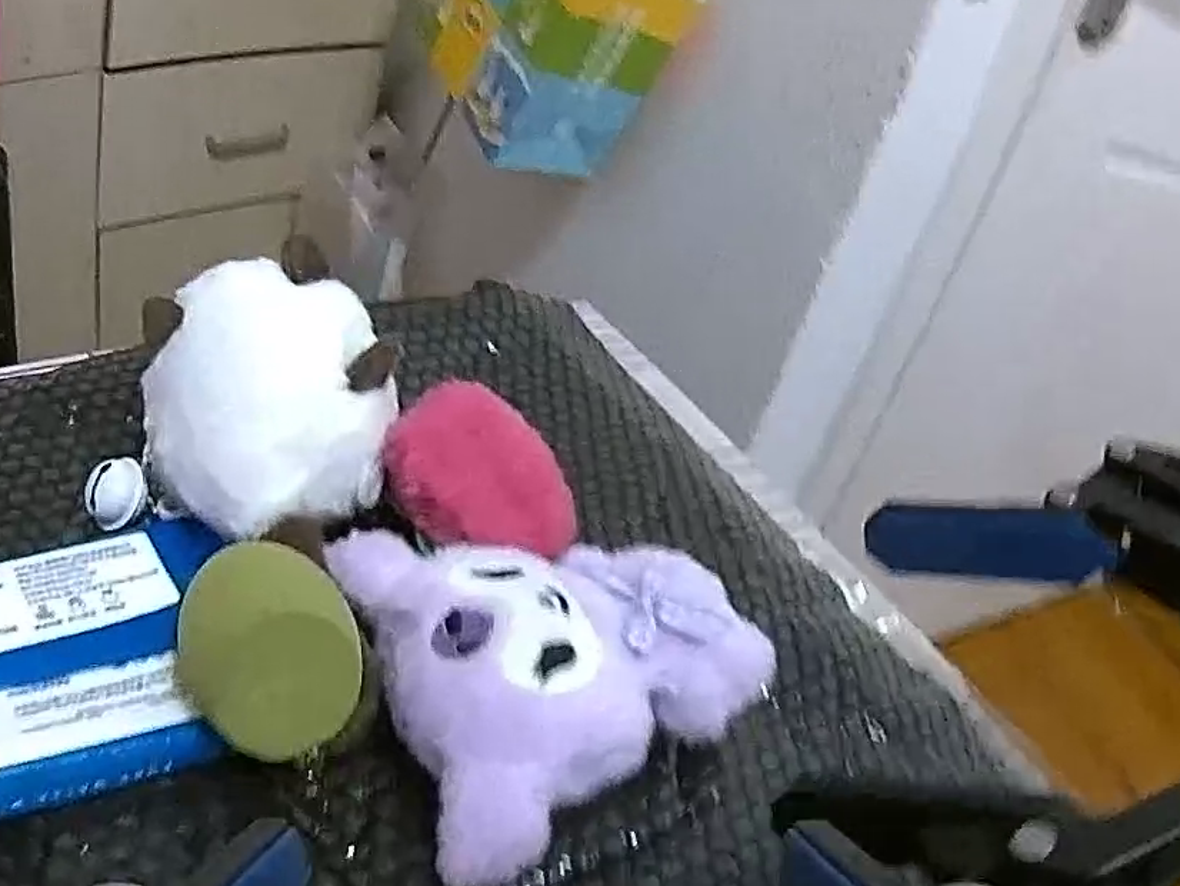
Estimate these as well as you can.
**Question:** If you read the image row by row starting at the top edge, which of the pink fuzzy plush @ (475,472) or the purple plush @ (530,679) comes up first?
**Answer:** the pink fuzzy plush

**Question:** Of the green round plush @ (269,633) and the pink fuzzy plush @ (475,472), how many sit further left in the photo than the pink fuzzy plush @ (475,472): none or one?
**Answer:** one

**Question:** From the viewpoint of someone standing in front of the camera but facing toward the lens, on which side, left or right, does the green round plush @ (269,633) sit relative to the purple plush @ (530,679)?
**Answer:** right

